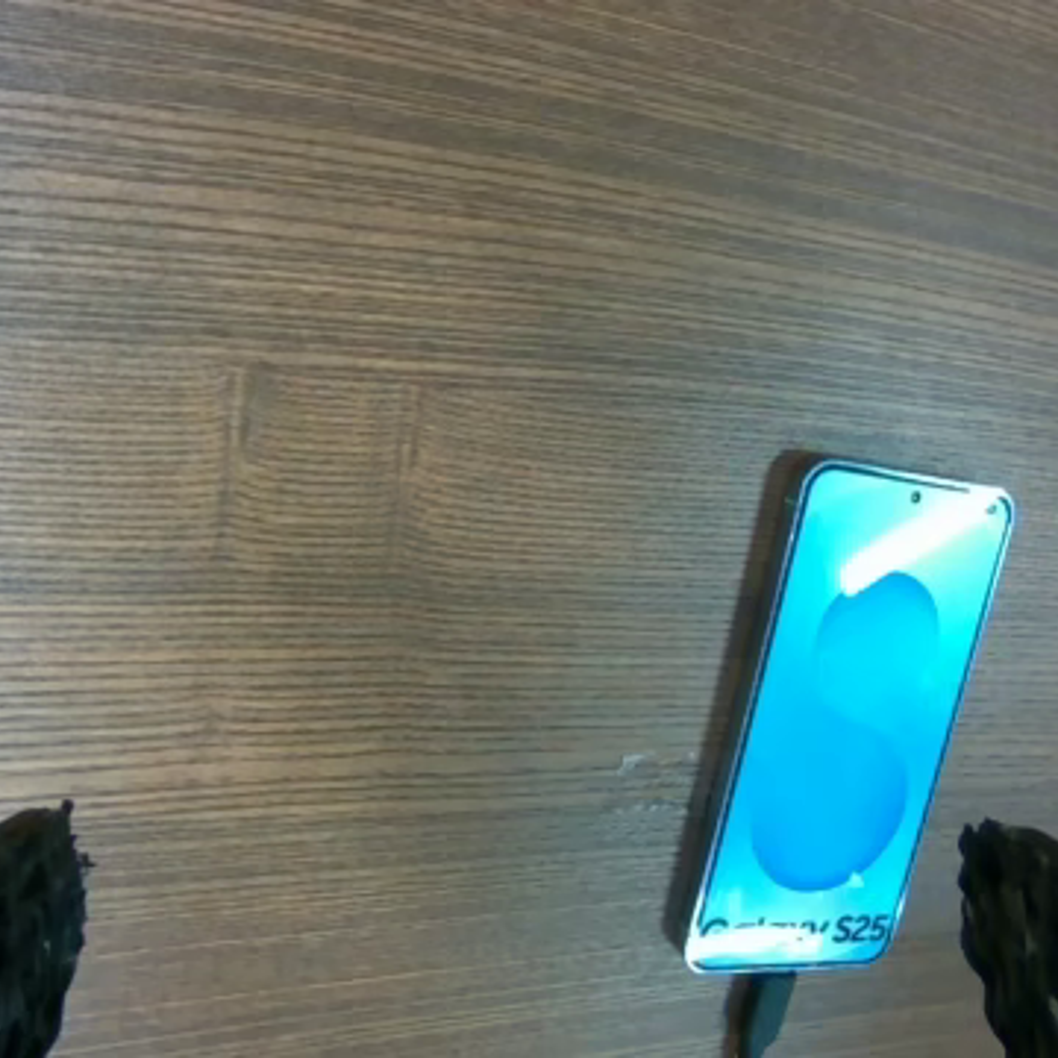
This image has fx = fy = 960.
Question: Length of the phone at (889, 548) (longest side)? Round it.
Answer: 6 inches

Question: How far off is the phone at (889, 548) from whoever took this picture? Round it.
Answer: 10 inches

